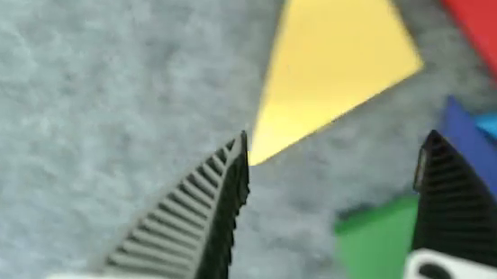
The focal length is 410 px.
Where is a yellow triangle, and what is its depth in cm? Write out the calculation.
Location: (343, 49)
Endpoints: (281, 19), (417, 53)
Span in the image = √((417 - 281)² + (53 - 19)²) = 140 px
True span ≈ 4.7 cm
Depth = focal length × true span / span in the image = 410 × 4.7 / 140 = 13.8 cm
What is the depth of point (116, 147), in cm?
15.4
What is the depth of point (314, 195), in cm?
16.3
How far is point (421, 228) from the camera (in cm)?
8.6
